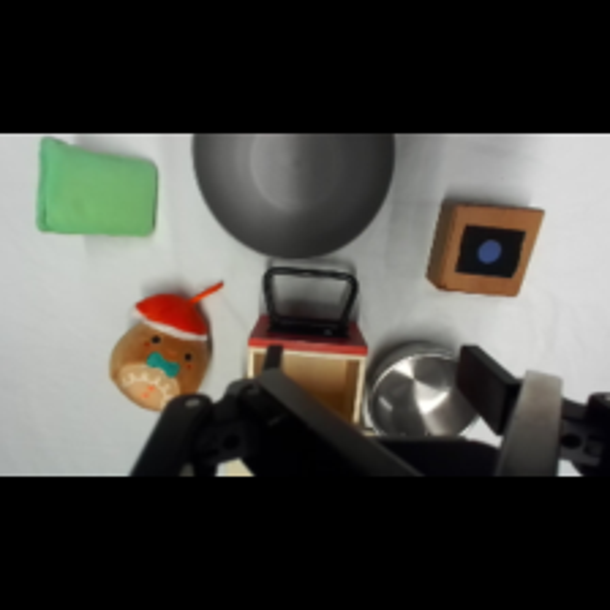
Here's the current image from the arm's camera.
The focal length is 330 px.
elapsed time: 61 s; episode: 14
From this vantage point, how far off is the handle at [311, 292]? 15.5in
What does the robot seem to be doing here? It seems to be hovering over an open wooden drawer among some household items, though the exact task isn't clear.
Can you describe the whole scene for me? A white surface is seen from above, with a large dark grey round bowl or pan at the top and a green padded item to its left. A brown block with a black square and blue dot sits on the right, and a round brown plush with a red hat lies on the left. Along the bottom, dark gripper parts partly cover a wooden drawer with a red front and a shiny metal bowl.
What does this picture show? It shows a robot gripper's view of a white surface holding a dark bowl or pan, a shiny metal bowl, a wooden drawer with a black handle, a plush toy, a green cloth-like item and a brown block.
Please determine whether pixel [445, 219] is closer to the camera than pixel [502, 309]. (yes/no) yes
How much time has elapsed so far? 61 seconds have elapsed.
